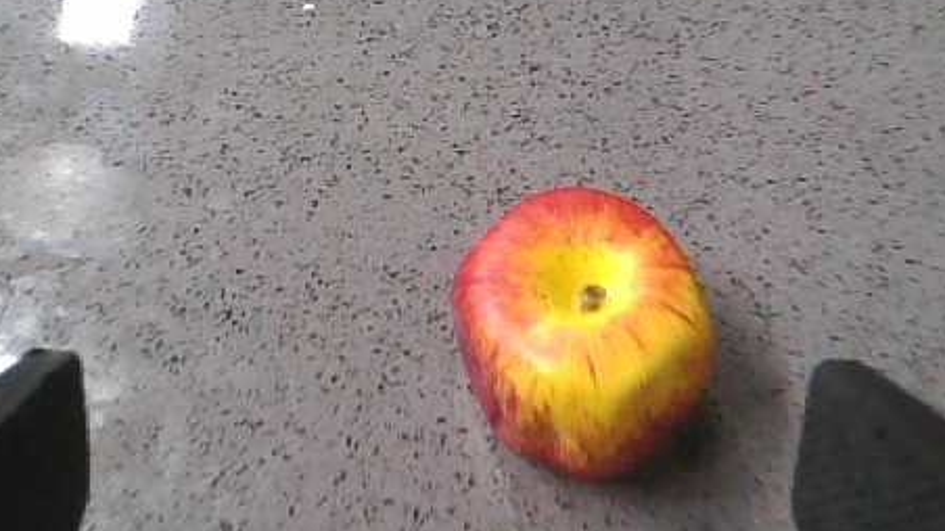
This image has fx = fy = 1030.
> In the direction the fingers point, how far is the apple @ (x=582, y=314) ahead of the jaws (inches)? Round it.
Something like 5 inches.
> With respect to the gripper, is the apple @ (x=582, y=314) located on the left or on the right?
Looks like right.
